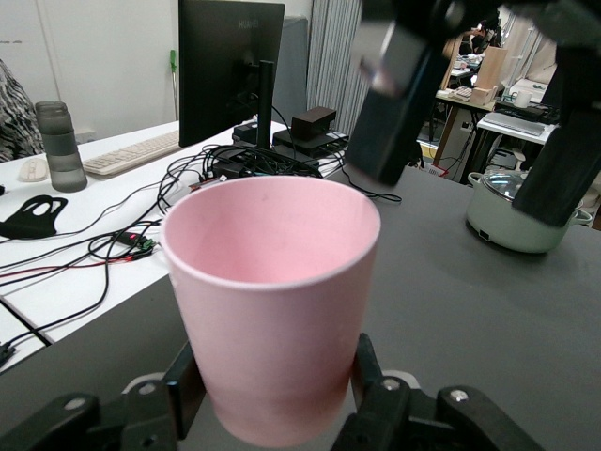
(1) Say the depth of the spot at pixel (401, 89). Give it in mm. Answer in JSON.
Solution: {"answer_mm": 159}
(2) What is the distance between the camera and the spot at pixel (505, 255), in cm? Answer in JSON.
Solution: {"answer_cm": 92.1}
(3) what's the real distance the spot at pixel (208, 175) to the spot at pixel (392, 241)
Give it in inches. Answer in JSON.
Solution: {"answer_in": 21.4}
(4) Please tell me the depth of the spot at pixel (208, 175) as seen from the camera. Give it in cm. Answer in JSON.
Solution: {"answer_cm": 104.1}
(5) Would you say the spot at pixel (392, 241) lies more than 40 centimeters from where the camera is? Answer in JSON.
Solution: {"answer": true}
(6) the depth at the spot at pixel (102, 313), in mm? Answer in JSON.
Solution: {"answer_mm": 619}
